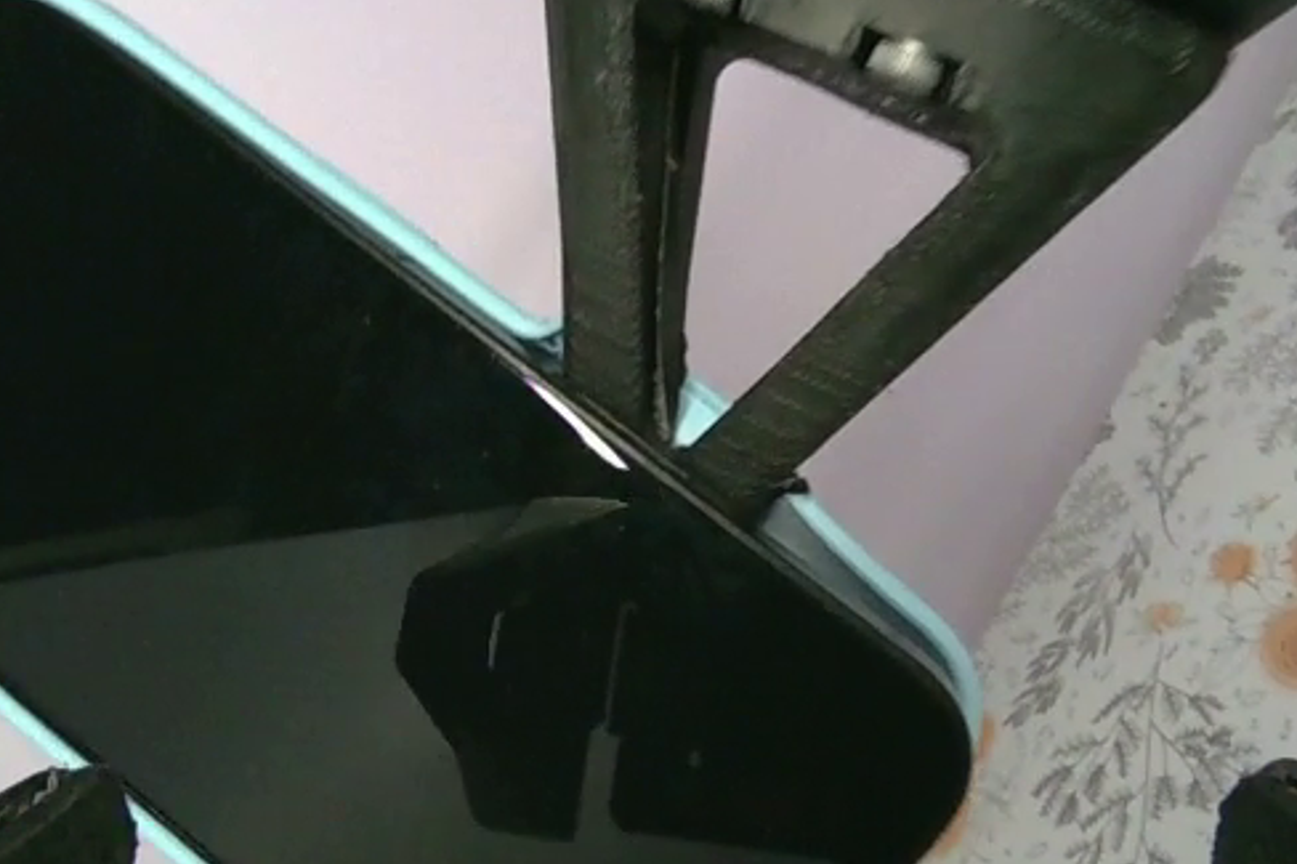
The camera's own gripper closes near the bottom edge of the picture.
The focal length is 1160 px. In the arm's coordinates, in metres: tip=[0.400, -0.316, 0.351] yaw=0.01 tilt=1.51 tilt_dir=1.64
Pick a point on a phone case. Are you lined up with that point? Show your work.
Phone case: at (803, 530)
Where the gripper would land if lowered straight down: below the image
Error right in the image ≈ 0.011 m
Error up in the image ≈ 0.041 m
Image right, in the arm's axes = (cos(yaw), sin(yaw)) = (cos(0.01), sin(0.01)) = (1.000, 0.010)
Image up, in the arm's axes = (-sin(yaw), cos(yaw)) = (-0.010, 1.000)
Move = error right × image right + error up × image up = 0.011 × (1.000, 0.010) + 0.041 × (-0.010, 1.000) = (0.011, 0.041) m
New position = tip + move = (0.400, -0.316) + (0.011, 0.041) = (0.411, -0.275) m
Length of the move = √(0.011² + 0.041²) = 0.042 m
Lined up (within 0.02 m)? 0.042 ≥ 0.02, so no
